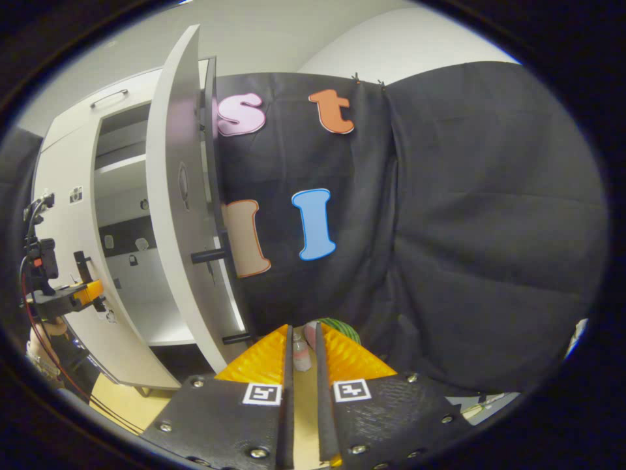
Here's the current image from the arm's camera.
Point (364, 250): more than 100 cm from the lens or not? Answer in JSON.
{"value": false}

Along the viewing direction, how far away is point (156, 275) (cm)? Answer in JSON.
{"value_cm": 43.1}

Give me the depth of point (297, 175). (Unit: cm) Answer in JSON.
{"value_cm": 62.0}

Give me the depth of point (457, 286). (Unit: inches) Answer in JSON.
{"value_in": 17.8}

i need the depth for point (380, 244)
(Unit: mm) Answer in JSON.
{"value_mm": 697}

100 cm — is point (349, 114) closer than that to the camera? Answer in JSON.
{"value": true}

